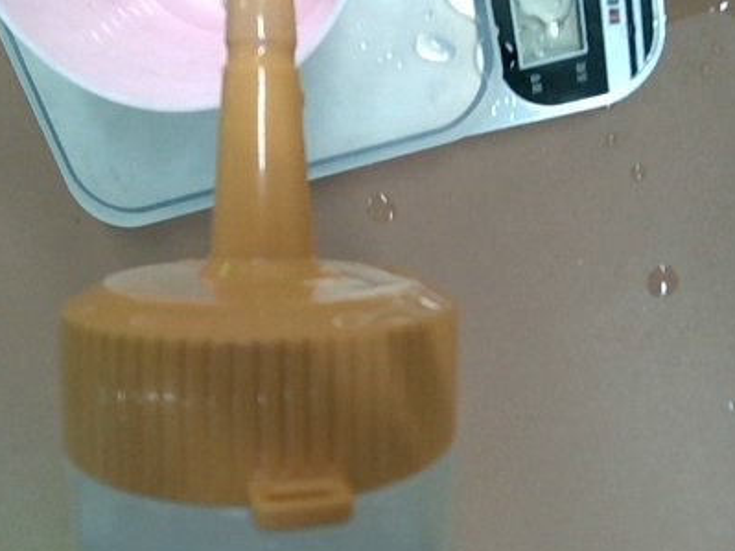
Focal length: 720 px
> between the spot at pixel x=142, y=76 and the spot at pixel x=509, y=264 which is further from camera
The spot at pixel x=509, y=264, I'd say.
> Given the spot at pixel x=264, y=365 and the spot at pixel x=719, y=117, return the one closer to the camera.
The spot at pixel x=264, y=365 is nearer.
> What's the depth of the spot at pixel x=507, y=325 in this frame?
The camera is 292 millimeters from the spot at pixel x=507, y=325.
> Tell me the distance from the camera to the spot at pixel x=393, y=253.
It's roughly 281 millimeters from the lens.
